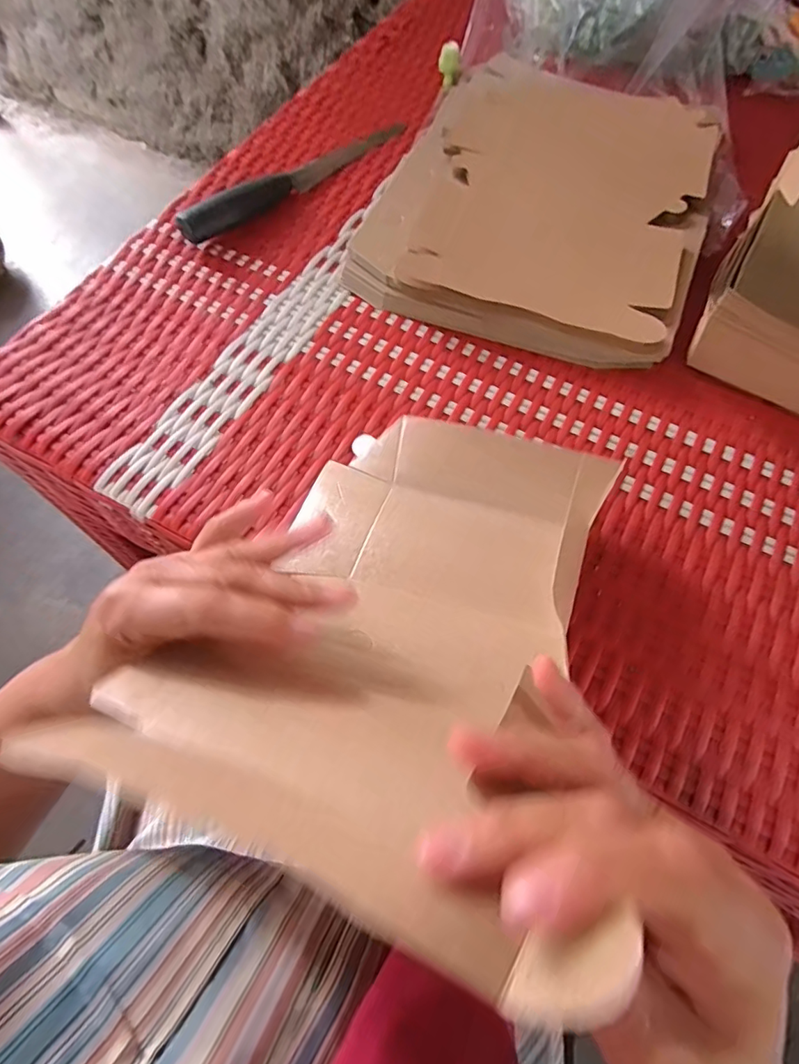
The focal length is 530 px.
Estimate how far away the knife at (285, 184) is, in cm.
46.7
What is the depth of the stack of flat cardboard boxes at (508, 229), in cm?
45.0
